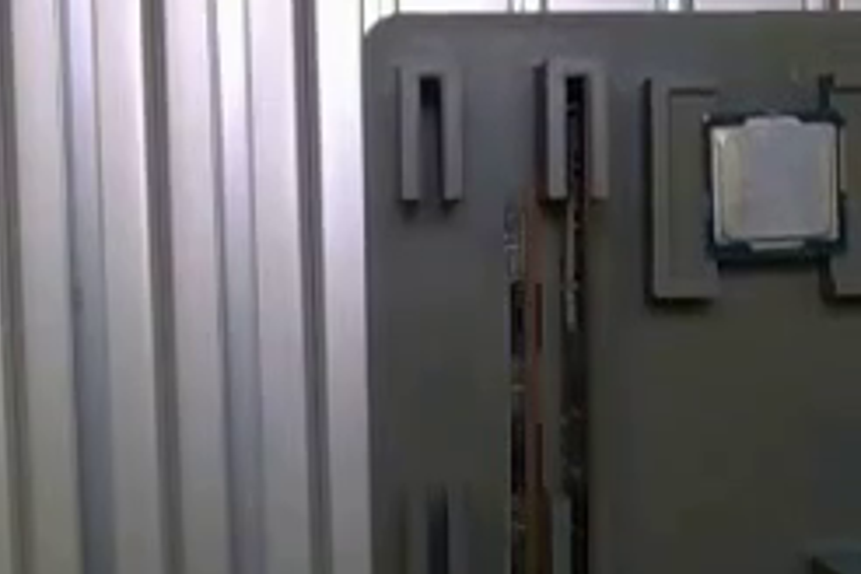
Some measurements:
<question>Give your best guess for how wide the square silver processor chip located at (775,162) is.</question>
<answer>roughly 33mm</answer>
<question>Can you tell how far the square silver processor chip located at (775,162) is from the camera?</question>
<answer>Close to 348mm.</answer>
